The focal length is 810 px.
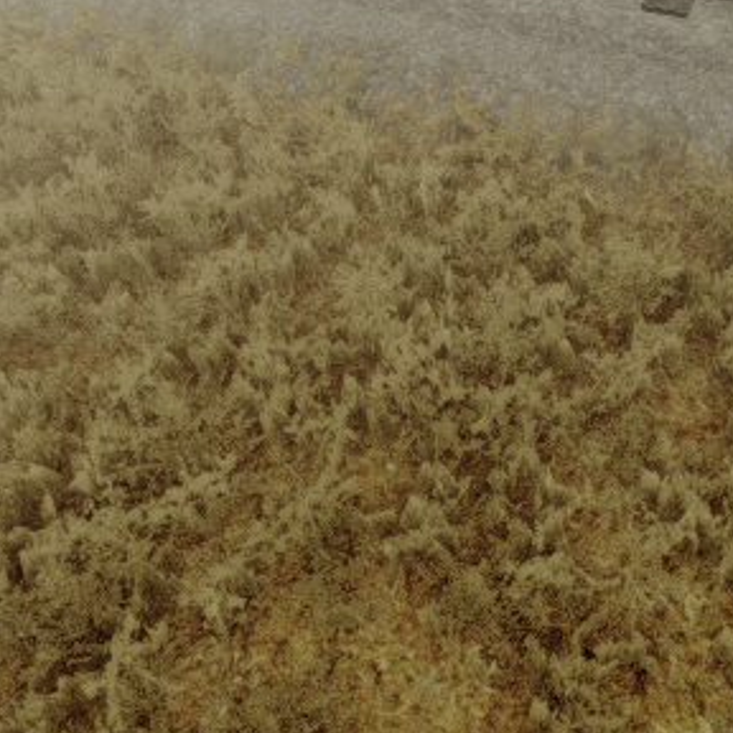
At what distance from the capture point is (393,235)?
19.5 ft

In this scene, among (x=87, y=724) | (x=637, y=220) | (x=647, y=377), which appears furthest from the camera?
(x=637, y=220)

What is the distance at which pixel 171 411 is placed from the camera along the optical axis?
467cm

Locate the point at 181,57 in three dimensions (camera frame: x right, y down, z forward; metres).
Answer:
(-1.77, -3.00, 7.61)

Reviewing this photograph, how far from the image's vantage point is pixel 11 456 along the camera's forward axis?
4.87 m

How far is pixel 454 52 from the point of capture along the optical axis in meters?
6.97

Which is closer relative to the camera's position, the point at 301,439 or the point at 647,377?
the point at 647,377

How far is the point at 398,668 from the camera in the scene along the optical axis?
441cm

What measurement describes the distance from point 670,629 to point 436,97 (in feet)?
14.8

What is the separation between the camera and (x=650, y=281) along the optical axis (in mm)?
5380

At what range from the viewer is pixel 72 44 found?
26.3ft

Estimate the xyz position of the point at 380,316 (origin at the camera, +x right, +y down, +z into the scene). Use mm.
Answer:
(111, -364, 5447)

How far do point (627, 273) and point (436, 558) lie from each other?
2.11 metres

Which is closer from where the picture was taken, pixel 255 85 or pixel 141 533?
pixel 141 533

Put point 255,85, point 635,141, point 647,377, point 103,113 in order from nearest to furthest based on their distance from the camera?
1. point 647,377
2. point 635,141
3. point 103,113
4. point 255,85

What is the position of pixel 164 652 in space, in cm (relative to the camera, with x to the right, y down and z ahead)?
(-94, 132, 436)

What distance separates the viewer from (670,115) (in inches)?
243

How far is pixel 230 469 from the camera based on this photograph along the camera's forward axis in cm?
492

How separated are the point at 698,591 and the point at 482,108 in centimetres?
408

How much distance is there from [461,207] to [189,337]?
210 cm

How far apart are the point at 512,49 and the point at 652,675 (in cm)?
511

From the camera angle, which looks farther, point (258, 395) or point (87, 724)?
point (258, 395)

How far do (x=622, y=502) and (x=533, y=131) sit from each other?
329cm
